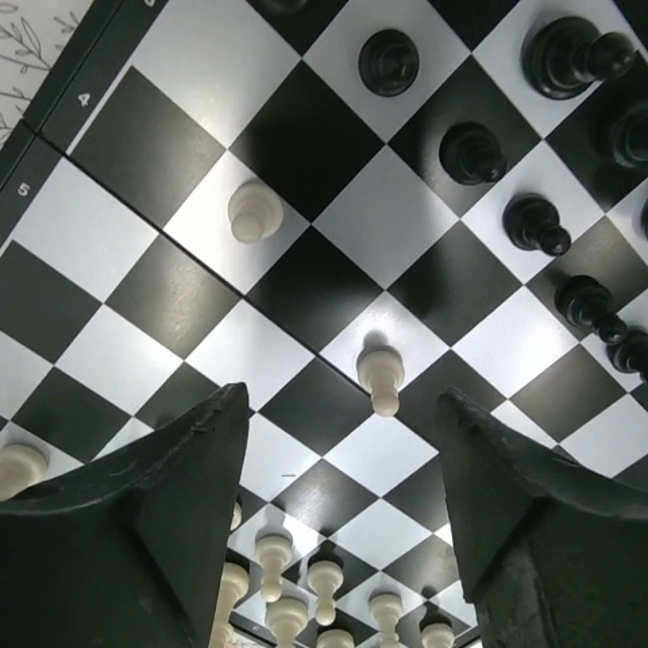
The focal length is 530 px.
Prompt: If the white pawn at <255, 208> were pushed sideways until it fit snugly against the cream-white pawn at <18, 469>, which way would it travel in the photo, right or left?
[a] right
[b] left
Response: [b] left

Prompt: If the image is cropped to the columns between its right edge and the white pawn at <255, 208>'s center, is the cream-white pawn at <18, 469>'s center inside the crop?
[a] no
[b] yes
Response: [a] no

